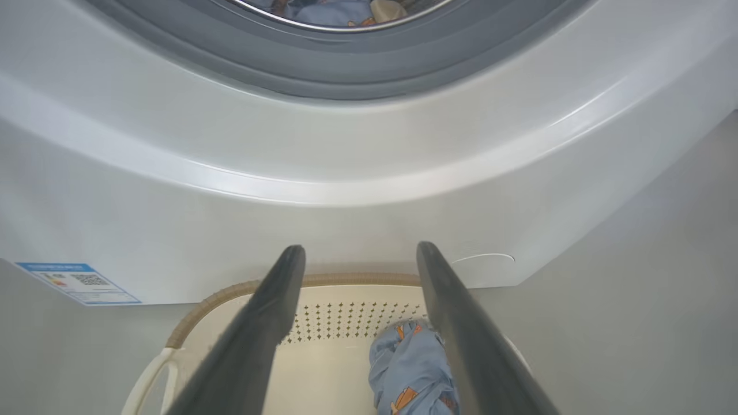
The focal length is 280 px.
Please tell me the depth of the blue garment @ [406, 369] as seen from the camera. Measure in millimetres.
277
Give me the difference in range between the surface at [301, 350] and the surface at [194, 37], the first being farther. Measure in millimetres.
201
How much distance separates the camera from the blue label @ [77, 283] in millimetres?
273
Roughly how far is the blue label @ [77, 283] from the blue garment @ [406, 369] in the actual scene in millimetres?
346
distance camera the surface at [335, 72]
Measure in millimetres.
171
